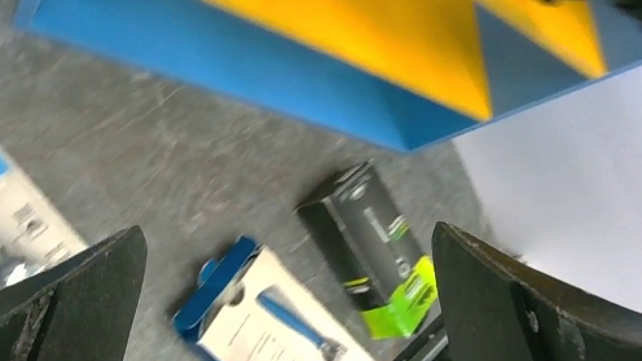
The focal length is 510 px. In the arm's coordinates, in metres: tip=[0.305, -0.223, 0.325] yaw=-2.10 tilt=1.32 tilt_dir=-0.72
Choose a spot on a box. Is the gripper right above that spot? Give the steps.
Box: pixel (368, 243)
Where the gripper would land: (45, 325)
Offset right in the image ≈ 0.303 m
Offset up in the image ≈ 0.098 m
Image right, in the arm's axes = (cos(yaw), sin(yaw)) = (cos(-2.10), sin(-2.10)) = (-0.505, -0.863)
Image up, in the arm's axes = (-sin(yaw), cos(yaw)) = (0.863, -0.505)
Move = offset right * image right + offset up * image up = 0.303 * (-0.505, -0.863) + 0.098 * (0.863, -0.505) = (-0.068, -0.311) m
Target = tip + move = (0.305, -0.223) + (-0.068, -0.311) = (0.237, -0.534) m
Distance to move = sqrt((-0.068)^2 + (-0.311)^2) = 0.318 m
Lined up (within 0.02 m)? 0.318 >= 0.02, so no
